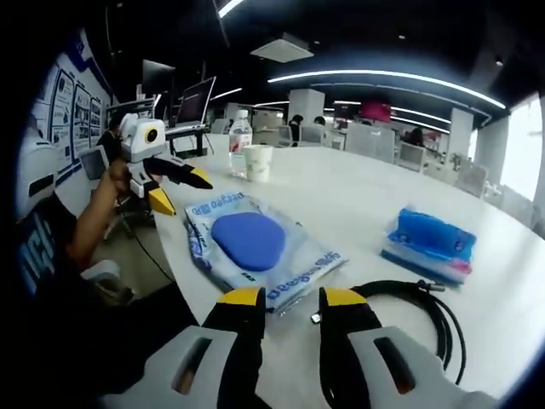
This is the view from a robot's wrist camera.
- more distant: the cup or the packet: the cup
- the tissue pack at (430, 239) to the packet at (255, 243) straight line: 22.0 centimetres
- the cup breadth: 6.1 centimetres
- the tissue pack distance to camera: 17.9 centimetres
